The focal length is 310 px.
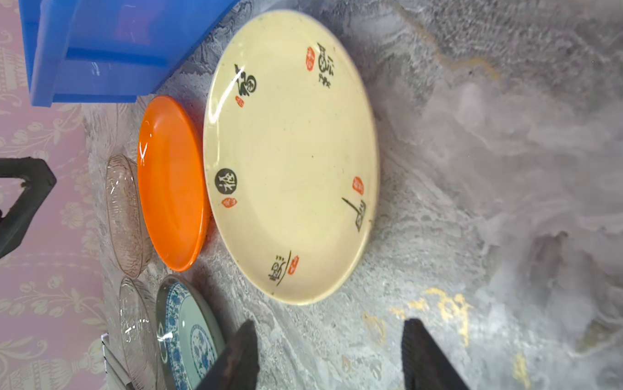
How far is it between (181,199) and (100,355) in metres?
0.595

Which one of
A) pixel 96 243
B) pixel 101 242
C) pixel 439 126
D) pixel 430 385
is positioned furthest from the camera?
pixel 96 243

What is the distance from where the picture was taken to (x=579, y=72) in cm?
8.7

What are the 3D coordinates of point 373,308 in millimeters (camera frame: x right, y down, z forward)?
(31, 52, 160)

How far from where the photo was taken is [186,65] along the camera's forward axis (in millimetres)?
278

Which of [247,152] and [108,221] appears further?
[108,221]

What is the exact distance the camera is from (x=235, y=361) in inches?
3.17

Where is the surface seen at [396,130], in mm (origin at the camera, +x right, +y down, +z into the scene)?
(38, -27, 135)

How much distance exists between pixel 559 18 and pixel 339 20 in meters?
0.093

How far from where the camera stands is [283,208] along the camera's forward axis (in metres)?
0.197

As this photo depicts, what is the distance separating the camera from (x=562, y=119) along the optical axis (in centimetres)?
9.2

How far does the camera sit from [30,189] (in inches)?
7.32

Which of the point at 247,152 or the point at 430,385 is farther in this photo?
the point at 247,152

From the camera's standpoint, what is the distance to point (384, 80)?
0.135 meters

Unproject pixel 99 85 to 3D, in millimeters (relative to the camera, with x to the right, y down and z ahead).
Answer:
(-191, -94, 283)

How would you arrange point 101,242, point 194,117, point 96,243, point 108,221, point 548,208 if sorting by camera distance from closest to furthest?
point 548,208, point 194,117, point 108,221, point 101,242, point 96,243

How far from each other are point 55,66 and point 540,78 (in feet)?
0.958

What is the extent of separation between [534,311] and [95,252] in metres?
0.800

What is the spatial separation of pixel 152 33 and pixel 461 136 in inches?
8.67

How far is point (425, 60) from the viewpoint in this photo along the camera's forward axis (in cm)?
12.0

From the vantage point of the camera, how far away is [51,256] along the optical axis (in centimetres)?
65.3

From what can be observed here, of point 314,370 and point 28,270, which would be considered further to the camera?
point 28,270

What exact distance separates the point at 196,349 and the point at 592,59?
1.181 ft
